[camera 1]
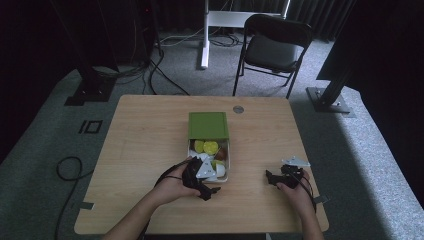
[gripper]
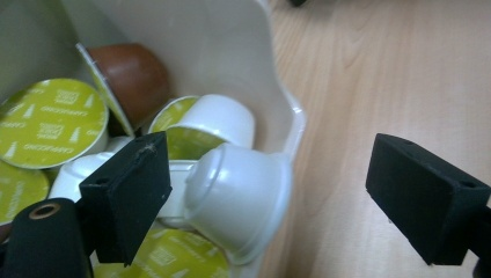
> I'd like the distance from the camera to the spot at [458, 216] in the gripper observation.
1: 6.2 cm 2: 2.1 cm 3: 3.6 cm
1: 6.2 cm
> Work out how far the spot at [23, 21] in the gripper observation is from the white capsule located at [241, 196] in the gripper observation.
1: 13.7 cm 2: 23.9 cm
1: 13.7 cm
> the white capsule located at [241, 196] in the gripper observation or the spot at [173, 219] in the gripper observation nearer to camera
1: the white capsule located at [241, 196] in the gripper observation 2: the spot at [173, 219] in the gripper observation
1: the white capsule located at [241, 196] in the gripper observation
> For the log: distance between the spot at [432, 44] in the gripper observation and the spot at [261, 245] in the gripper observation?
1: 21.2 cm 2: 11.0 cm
1: 21.2 cm
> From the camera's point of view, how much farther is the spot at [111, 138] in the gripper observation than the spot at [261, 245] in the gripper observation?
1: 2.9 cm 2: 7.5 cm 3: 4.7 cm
3: 4.7 cm
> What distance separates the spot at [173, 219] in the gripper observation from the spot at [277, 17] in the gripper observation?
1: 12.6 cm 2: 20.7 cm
2: 20.7 cm
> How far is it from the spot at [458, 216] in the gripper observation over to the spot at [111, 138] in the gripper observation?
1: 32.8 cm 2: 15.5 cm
2: 15.5 cm
